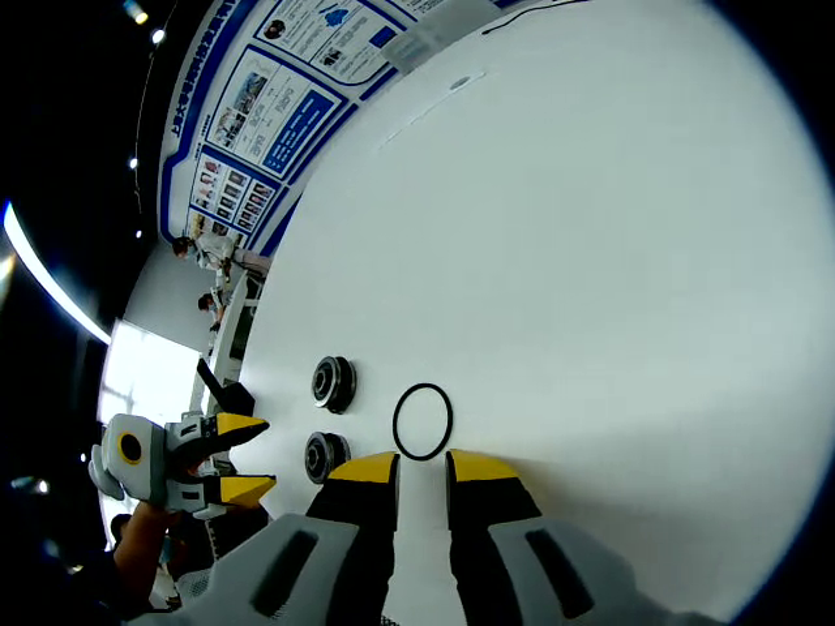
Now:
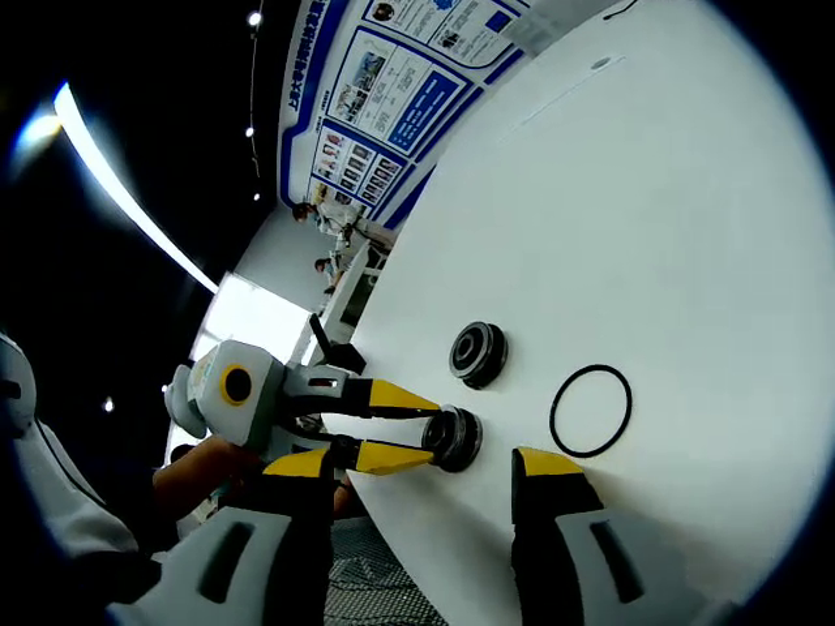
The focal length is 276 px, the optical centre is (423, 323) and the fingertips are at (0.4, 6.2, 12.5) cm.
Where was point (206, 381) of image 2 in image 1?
[109, 449]
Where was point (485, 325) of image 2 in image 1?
[333, 358]
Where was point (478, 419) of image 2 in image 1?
[344, 439]
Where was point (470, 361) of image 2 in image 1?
[325, 392]
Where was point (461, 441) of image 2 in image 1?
[332, 461]
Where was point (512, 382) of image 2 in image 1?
[363, 404]
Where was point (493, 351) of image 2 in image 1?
[343, 380]
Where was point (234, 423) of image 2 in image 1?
[138, 480]
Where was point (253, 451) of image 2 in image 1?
[160, 505]
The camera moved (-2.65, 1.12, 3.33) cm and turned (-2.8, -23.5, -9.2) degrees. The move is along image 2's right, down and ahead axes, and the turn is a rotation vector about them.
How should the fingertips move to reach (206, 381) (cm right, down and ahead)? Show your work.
Same point in image 1: (109, 449)
Lens distortion: too large to triangulate
Depth ~ 13.3 cm
Right of the camera ~ -13.8 cm
Down from the camera ~ 3.7 cm
From the fingertips = (right, down, depth) - fingertips = (-13.8, 3.7, 13.3) - (0.4, 6.2, 12.5) = (-14.2, -2.5, 0.8) cm
Between the fingers? no
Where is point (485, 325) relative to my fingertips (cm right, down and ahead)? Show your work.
Same point in image 1: (333, 358)
Lens distortion: too large to triangulate
Depth ~ 18.0 cm
Right of the camera ~ 4.2 cm
Down from the camera ~ 0.1 cm
From the fingertips = (right, down, depth) - fingertips = (4.2, 0.1, 18.0) - (0.4, 6.2, 12.5) = (3.8, -6.1, 5.5) cm
Between the fingers? no
